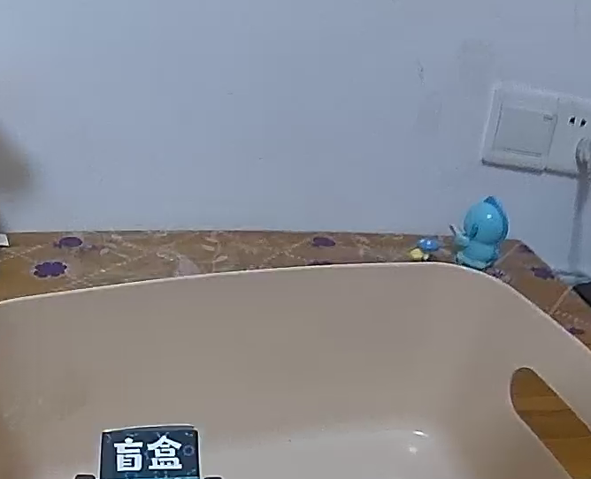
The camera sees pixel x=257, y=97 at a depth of 611 millimeters.
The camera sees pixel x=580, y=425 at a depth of 445 millimeters.
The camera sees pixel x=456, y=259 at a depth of 667 millimeters.
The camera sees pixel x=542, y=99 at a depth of 681 millimeters.
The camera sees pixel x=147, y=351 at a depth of 321 millimeters.
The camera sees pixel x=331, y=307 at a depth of 355 millimeters.
